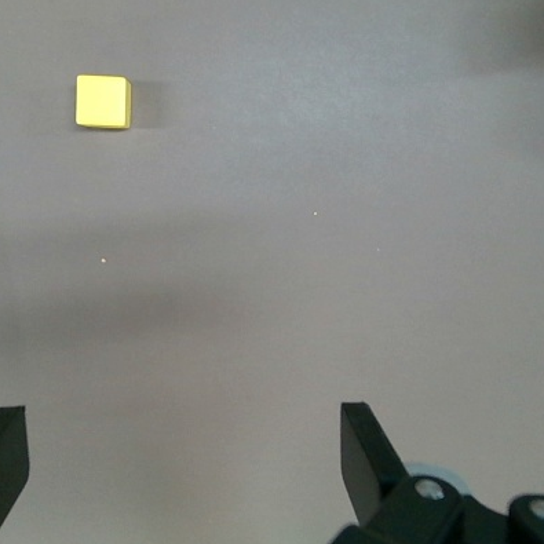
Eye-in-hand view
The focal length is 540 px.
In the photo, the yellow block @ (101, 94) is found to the left of the gripper.
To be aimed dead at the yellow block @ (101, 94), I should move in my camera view up.
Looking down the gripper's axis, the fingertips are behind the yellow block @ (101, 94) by forty centimetres.
